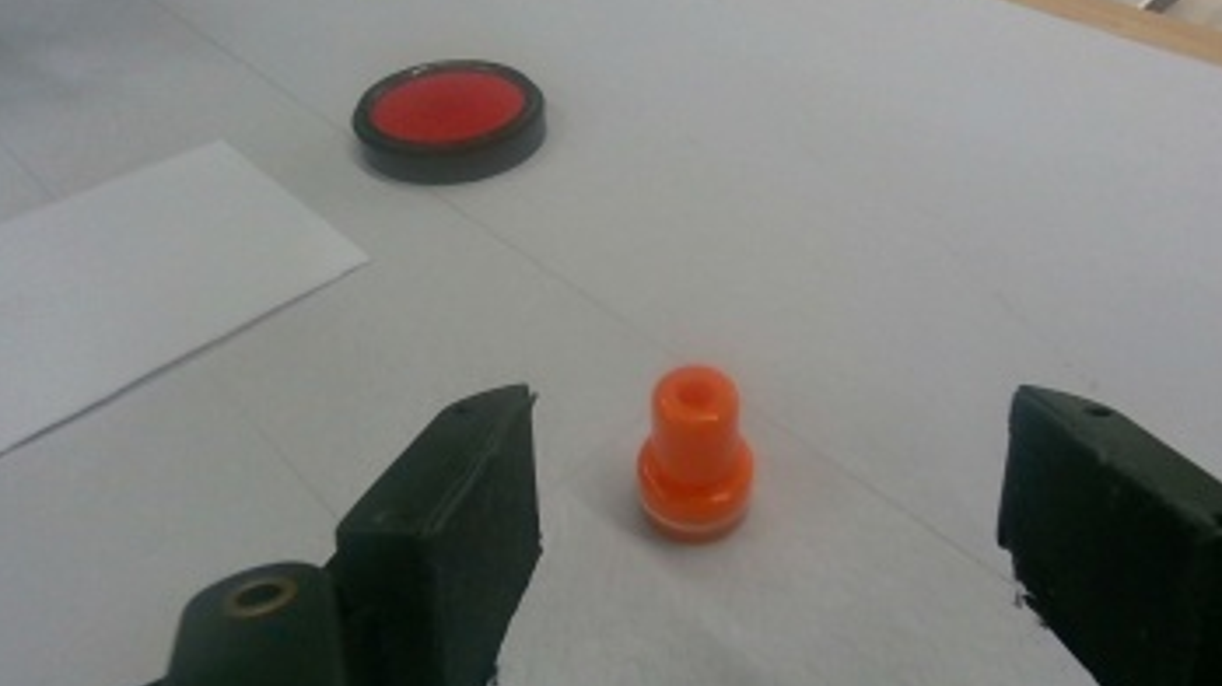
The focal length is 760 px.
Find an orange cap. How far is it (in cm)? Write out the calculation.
Position in the image: (695, 463)
Endpoints: (642, 455), (751, 455)
Apparent span = 751 − 642 = 109 px
Actual span ≈ 2.4 cm
Distance = focal length × actual span ÷ apparent span = 760 × 2.4 ÷ 109 = 16.7 cm
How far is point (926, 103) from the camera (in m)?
0.311
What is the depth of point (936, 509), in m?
0.181
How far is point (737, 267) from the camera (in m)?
0.239
